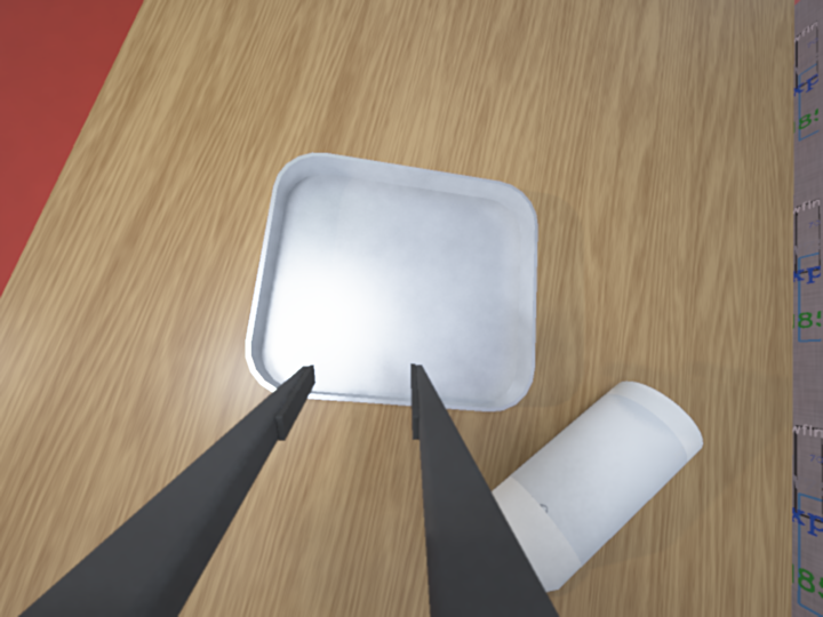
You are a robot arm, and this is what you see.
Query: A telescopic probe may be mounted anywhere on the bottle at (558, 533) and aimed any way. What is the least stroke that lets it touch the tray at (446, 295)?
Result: 35 mm.
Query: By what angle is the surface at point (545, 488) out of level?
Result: 53 degrees.
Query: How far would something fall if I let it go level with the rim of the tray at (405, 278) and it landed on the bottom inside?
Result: 22 mm.
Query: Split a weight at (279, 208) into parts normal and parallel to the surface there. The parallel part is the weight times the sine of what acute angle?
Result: 87 degrees.
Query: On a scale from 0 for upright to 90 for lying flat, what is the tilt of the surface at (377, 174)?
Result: 0 degrees.
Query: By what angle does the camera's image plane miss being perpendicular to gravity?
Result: 12 degrees.
